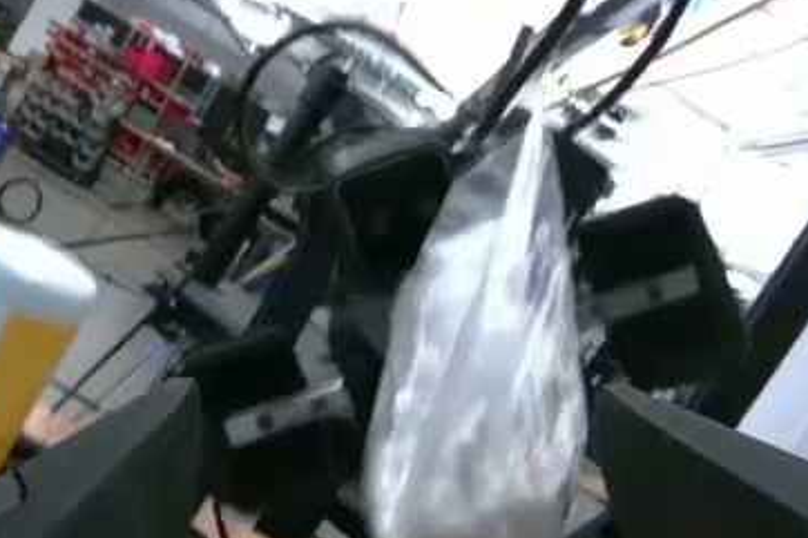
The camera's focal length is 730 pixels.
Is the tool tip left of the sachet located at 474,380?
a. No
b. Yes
b.
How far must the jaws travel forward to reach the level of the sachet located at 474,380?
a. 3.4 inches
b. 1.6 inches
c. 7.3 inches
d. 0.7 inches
d.
